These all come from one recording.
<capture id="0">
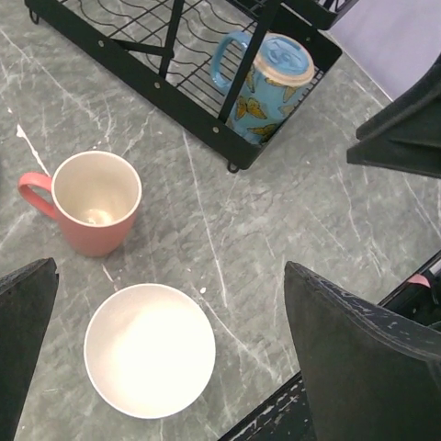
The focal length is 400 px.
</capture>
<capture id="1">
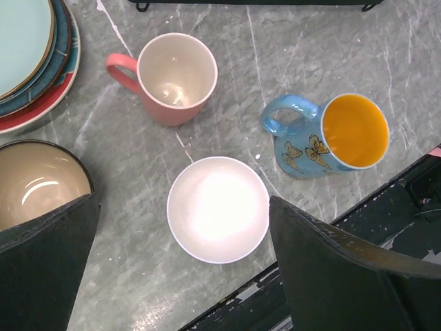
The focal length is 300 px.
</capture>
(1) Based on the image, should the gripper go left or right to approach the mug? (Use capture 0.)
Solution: left
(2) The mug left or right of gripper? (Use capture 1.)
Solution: right
